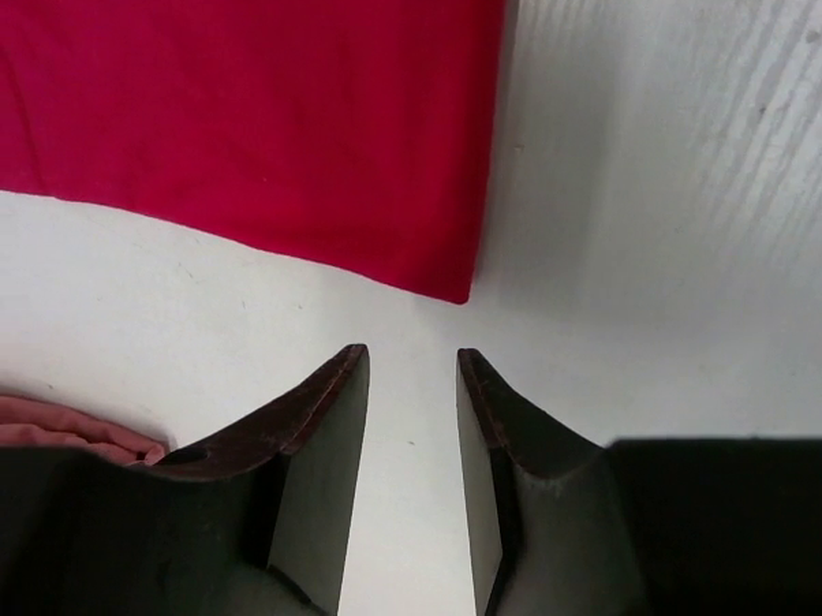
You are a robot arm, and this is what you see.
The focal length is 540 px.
Q: Along the approach vector, what's the offset from the TCP to the pinched red cloth seen at (29, 421)?
A: about 0.056 m
Q: Give the lateral move that would center the gripper on the pinched red cloth seen at (29, 421).
A: 0.229 m to the left
